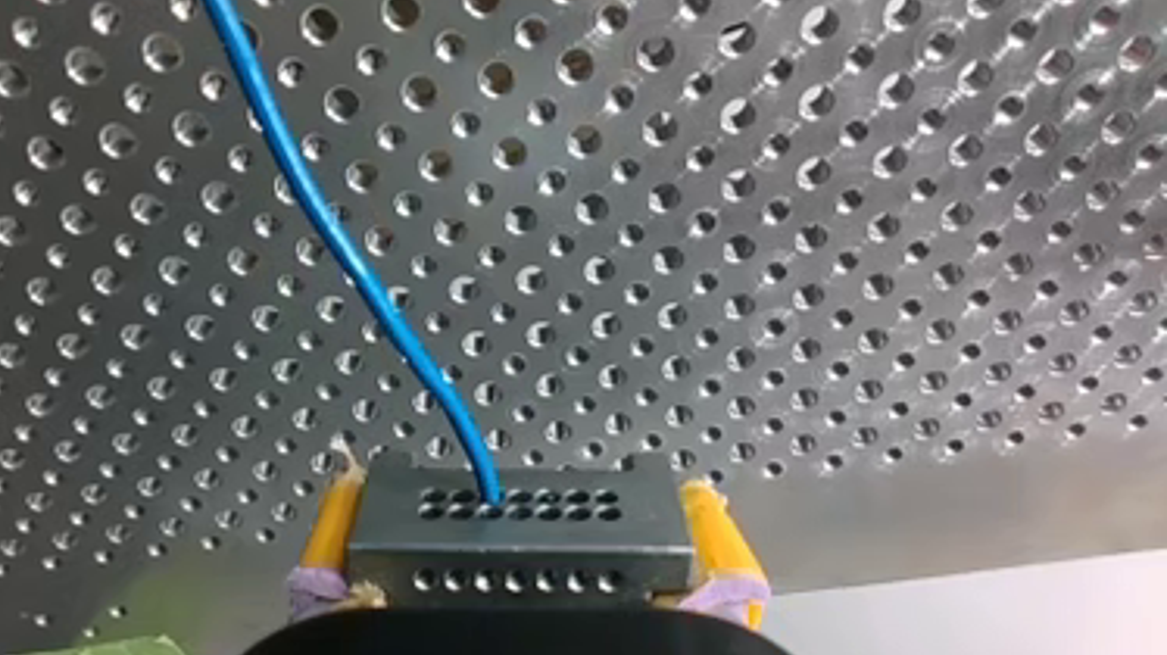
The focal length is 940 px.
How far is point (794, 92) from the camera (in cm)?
24.1
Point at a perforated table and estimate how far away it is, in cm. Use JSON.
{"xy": [856, 235], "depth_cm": 26.7}
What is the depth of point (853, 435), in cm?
31.3
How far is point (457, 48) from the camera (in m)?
0.235
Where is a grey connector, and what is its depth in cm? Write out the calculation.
Pixel: (516, 559)
Endpoints: (344, 533), (688, 533)
Span in pixels = 688 - 344 = 344 px
Physical span ≈ 4.1 cm
Depth = focal length · physical span / span in pixels = 940 · 4.1 / 344 = 11.2 cm
